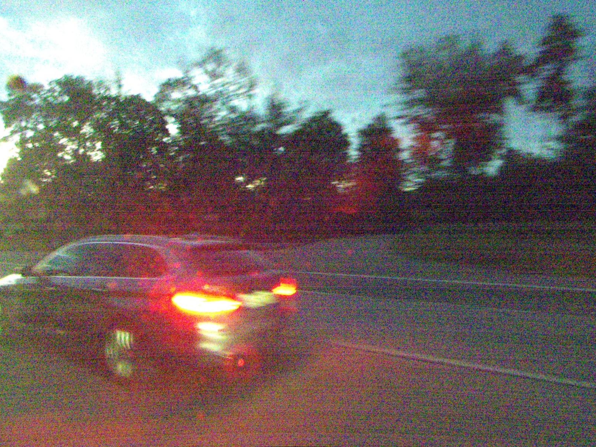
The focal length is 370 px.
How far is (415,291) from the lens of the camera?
1011 centimetres

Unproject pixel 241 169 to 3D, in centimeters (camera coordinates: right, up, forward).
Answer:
(-735, 677, 4767)

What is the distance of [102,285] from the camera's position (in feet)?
13.2

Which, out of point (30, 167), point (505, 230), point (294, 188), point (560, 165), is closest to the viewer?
point (505, 230)

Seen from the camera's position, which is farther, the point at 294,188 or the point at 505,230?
the point at 294,188

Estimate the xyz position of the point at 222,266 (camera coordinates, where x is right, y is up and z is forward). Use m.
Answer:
(-0.71, -0.39, 3.40)

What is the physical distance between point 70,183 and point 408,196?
198 ft

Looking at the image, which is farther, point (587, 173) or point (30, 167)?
point (30, 167)

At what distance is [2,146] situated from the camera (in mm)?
76230

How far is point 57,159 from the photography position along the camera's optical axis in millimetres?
64540

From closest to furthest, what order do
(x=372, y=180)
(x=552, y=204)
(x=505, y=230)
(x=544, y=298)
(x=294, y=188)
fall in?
(x=544, y=298) → (x=505, y=230) → (x=294, y=188) → (x=552, y=204) → (x=372, y=180)

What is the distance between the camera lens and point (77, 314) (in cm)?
397

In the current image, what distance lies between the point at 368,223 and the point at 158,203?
34.7 m

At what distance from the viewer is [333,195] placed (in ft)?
203

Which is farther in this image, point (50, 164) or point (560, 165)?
point (50, 164)

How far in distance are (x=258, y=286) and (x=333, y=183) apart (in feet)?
216

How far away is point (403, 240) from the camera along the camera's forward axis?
25407 millimetres

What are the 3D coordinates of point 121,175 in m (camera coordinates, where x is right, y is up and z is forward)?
(-22.75, 5.97, 47.02)

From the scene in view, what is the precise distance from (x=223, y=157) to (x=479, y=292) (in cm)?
3880

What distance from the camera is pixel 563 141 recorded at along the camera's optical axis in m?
41.0

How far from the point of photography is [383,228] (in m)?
49.2

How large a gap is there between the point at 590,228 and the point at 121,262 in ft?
109

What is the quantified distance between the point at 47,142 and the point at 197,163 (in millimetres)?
38079
